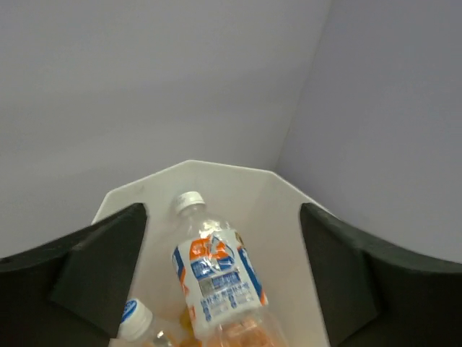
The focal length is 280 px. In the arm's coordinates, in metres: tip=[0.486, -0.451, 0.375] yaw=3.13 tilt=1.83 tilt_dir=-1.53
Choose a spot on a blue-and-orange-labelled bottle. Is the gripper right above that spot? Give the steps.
Blue-and-orange-labelled bottle: at (225, 296)
Spot straight below the gripper: (200, 311)
Error right in the image ≈ 0.017 m
Error up in the image ≈ 0.008 m
Image right, in the arm's axes = (cos(yaw), sin(yaw)) = (cos(3.13), sin(3.13)) = (-1.000, 0.012)
Image up, in the arm's axes = (-sin(yaw), cos(yaw)) = (-0.012, -1.000)
Move = error right × image right + error up × image up = 0.017 × (-1.000, 0.012) + 0.008 × (-0.012, -1.000) = (-0.017, -0.008) m
Goal = tip + move = (0.486, -0.451) + (-0.017, -0.008) = (0.469, -0.459) m
Distance to move = √((-0.017)² + (-0.008)²) = 0.019 m
Lined up (within 0.02 m)? 0.019 < 0.02, so yes
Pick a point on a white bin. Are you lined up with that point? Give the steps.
White bin: at (254, 198)
Spot straight below the gripper: (200, 311)
Error right in the image ≈ 0.044 m
Error up in the image ≈ 0.114 m
Image right, in the arm's axes = (cos(yaw), sin(yaw)) = (cos(3.13), sin(3.13)) = (-1.000, 0.012)
Image up, in the arm's axes = (-sin(yaw), cos(yaw)) = (-0.012, -1.000)
Move = error right × image right + error up × image up = 0.044 × (-1.000, 0.012) + 0.114 × (-0.012, -1.000) = (-0.045, -0.113) m
Goal = tip + move = (0.486, -0.451) + (-0.045, -0.113) = (0.441, -0.564) m
Distance to move = √((-0.045)² + (-0.113)²) = 0.122 m
Lined up (within 0.02 m)? 0.122 ≥ 0.02, so no
